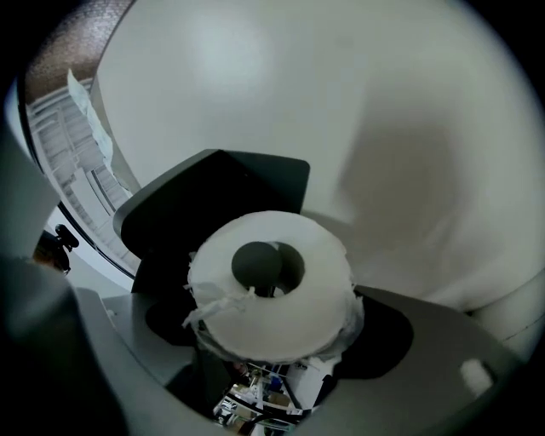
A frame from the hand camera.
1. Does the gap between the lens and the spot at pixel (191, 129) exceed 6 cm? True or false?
true
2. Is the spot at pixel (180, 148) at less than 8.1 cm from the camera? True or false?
false
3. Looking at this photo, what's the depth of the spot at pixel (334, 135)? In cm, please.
7.3 cm
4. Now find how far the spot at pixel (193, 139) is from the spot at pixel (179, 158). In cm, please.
4.9 cm
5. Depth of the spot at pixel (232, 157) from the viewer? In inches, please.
4.4 in
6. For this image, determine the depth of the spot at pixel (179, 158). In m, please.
0.133 m
